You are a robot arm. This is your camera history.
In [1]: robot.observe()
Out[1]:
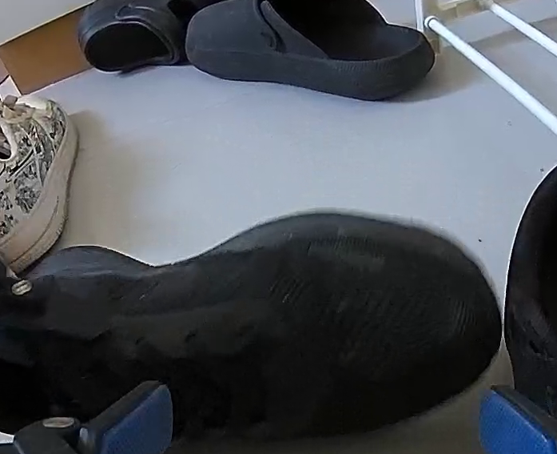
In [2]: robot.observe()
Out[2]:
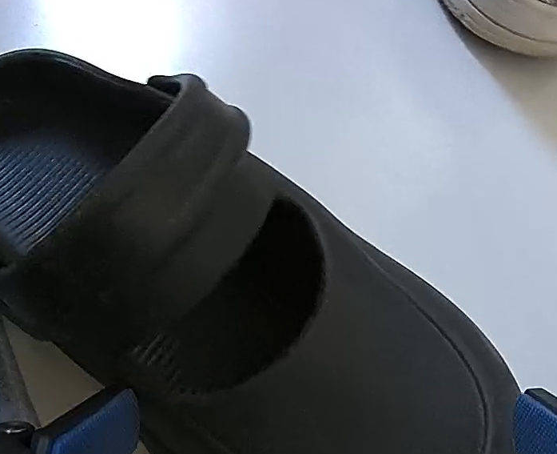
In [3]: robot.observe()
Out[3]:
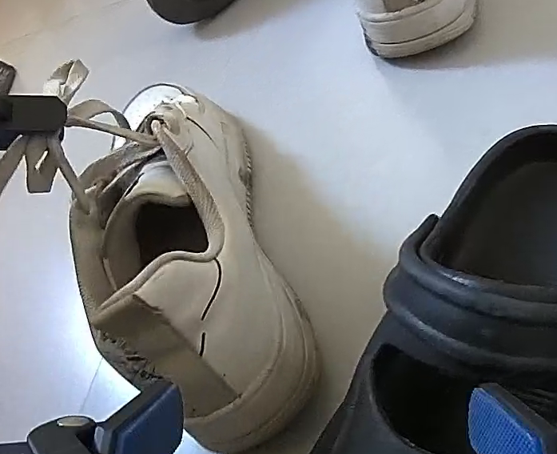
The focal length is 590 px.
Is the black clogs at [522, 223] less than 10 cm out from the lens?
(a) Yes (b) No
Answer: (b) No
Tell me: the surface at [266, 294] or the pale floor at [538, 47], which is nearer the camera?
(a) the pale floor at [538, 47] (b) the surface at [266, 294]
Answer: (b) the surface at [266, 294]
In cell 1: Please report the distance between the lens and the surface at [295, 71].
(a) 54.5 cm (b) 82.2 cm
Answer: (a) 54.5 cm
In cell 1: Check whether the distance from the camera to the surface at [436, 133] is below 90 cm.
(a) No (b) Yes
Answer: (b) Yes
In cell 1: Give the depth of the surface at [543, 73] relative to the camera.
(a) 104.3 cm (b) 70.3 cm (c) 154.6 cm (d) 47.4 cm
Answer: (d) 47.4 cm
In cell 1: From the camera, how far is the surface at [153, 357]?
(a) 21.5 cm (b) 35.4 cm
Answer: (a) 21.5 cm
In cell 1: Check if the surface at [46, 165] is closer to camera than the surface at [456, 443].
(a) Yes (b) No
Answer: (b) No
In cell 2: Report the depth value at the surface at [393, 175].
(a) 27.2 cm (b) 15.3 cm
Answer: (a) 27.2 cm
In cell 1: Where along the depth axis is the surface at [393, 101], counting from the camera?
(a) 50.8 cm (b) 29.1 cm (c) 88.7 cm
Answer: (a) 50.8 cm
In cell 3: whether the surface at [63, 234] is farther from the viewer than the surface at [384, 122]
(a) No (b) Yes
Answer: (b) Yes
